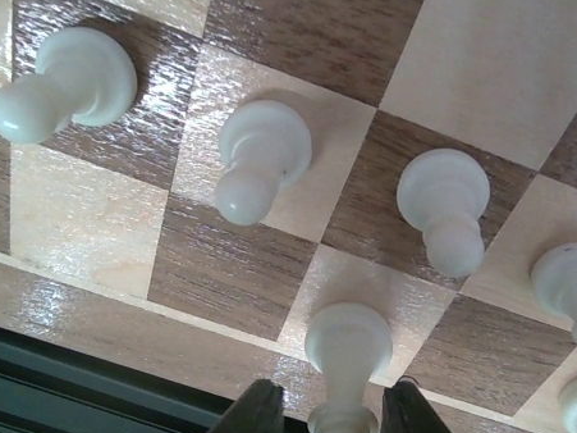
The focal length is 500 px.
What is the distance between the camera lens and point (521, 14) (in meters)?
0.073

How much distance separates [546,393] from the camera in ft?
0.368

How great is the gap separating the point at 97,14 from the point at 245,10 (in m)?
0.024

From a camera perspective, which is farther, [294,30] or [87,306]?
[87,306]

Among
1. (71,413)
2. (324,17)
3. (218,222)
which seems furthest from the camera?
(71,413)

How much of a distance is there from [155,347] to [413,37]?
9.1 centimetres

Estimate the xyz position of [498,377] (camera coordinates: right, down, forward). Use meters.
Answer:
(0.049, 0.037, 0.112)

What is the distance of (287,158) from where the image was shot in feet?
0.266

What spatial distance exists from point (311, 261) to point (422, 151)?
3.2 centimetres

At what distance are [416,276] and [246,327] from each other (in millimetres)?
41

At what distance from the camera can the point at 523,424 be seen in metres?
0.119

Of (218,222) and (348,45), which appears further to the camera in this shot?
(218,222)

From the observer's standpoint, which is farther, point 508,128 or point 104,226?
point 104,226

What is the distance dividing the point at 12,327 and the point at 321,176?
0.088 meters

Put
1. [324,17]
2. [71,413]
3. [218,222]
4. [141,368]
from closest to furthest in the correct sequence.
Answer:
[324,17] < [218,222] < [141,368] < [71,413]

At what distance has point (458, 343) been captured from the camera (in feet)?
0.355

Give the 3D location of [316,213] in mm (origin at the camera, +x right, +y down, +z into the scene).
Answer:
(6, -1, 96)

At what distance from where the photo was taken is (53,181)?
0.102 m

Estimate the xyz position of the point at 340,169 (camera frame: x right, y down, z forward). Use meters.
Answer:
(0.010, -0.008, 0.091)

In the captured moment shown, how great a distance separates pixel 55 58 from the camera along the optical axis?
81 mm

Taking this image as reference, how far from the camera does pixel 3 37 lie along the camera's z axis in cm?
8.9

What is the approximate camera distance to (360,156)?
0.292ft
